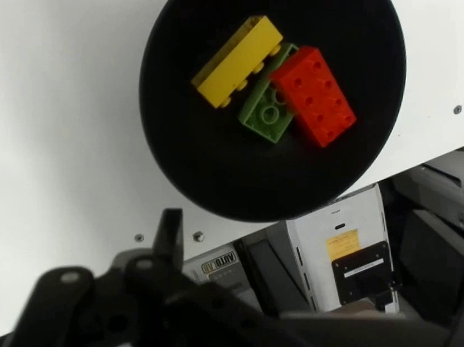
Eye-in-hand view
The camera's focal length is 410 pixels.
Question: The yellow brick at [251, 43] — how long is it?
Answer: 0.065 m

